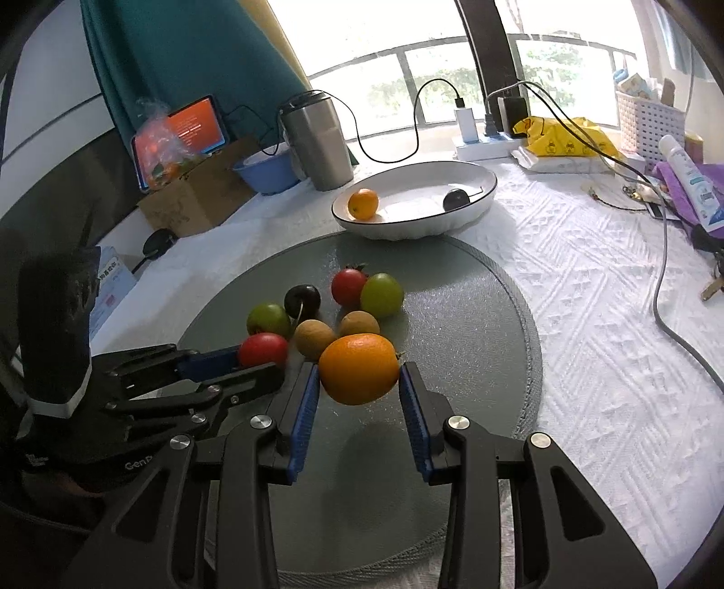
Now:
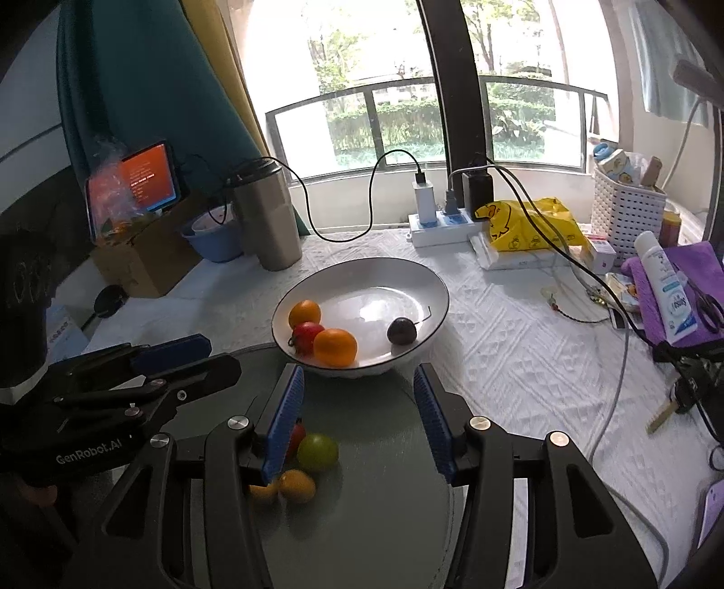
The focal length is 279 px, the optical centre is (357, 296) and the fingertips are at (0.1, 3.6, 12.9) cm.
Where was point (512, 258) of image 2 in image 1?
[550, 161]
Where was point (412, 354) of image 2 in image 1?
[468, 210]
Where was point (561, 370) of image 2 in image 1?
[609, 239]
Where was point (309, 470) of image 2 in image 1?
[373, 311]
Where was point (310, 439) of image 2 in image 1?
[373, 279]
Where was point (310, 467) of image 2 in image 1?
[374, 306]
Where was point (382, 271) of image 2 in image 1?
[432, 171]
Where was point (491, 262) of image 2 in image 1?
[532, 164]
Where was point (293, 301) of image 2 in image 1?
[351, 192]
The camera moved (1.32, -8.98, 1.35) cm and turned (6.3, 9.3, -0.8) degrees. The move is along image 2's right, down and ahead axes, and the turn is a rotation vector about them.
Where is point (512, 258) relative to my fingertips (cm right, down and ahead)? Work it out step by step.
In image 1: (550, 161)
Lens distortion: too large to triangulate
Depth by eye ≈ 29.8 cm
Right of the camera ≈ 18.7 cm
Down from the camera ≈ -4.5 cm
Offset = (right, down, depth) − fingertips = (18.7, -4.5, 29.8) − (0.1, 3.6, 12.9) = (18.6, -8.1, 16.9) cm
Between the fingers? no
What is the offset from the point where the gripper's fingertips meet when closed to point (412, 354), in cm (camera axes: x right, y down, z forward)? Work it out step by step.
In image 1: (468, 210)
Lens distortion: too large to triangulate
Depth by eye ≈ 21.3 cm
Right of the camera ≈ 4.3 cm
Down from the camera ≈ 4.6 cm
Offset = (right, down, depth) − fingertips = (4.3, 4.6, 21.3) − (0.1, 3.6, 12.9) = (4.2, 1.0, 8.4) cm
Between the fingers? no
